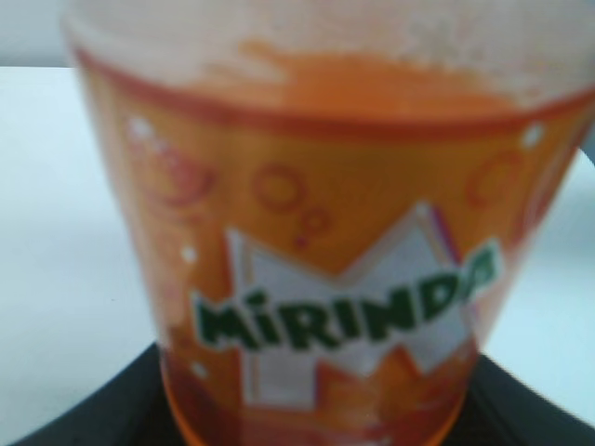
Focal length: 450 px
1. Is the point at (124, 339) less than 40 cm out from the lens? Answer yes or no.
yes
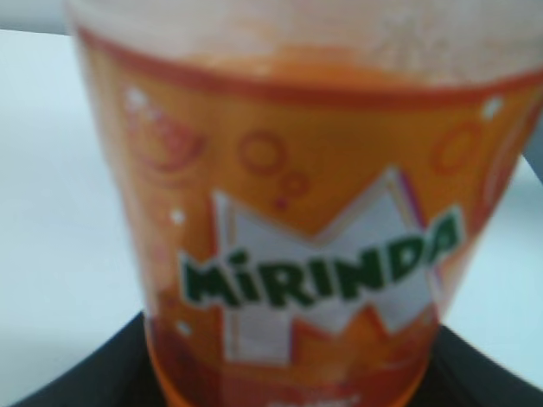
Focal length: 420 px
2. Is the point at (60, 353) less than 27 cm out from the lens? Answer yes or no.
yes
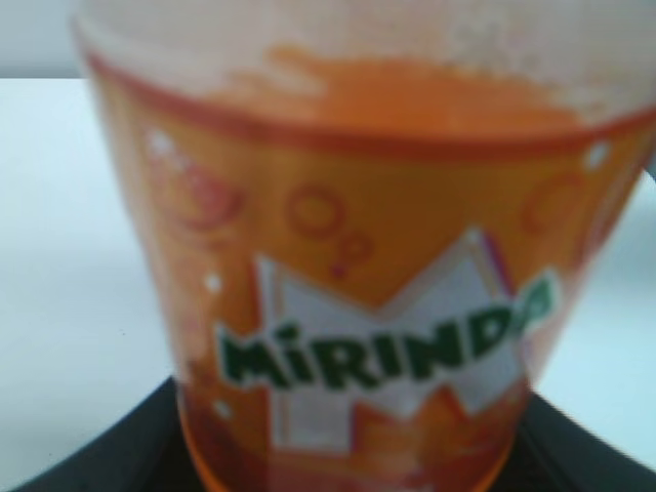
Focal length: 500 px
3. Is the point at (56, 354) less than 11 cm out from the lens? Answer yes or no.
no
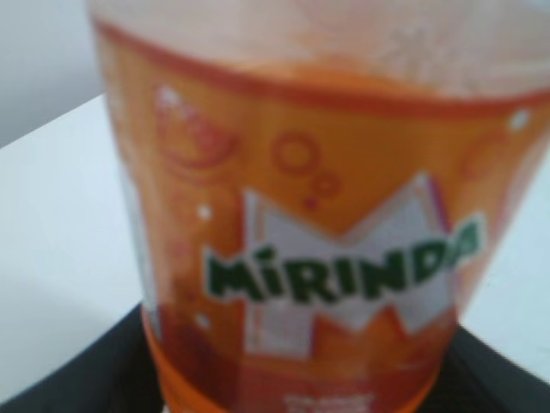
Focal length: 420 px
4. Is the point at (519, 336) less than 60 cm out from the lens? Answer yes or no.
yes
